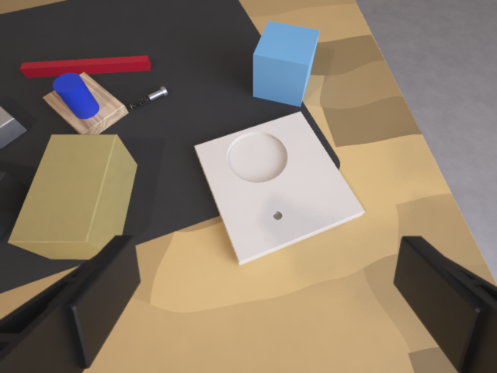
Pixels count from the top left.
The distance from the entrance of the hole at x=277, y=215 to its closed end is 5 millimetres.
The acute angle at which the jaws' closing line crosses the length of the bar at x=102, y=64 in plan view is 5°.
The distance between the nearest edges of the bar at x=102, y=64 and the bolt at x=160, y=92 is 37 millimetres.
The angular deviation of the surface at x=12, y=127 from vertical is 0°.
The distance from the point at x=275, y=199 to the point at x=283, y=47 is 135 millimetres.
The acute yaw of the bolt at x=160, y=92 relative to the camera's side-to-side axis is 35°.
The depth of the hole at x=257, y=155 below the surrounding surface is 4 millimetres.
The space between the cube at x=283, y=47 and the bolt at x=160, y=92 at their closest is 86 millimetres.
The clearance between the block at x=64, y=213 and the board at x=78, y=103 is 26 millimetres.
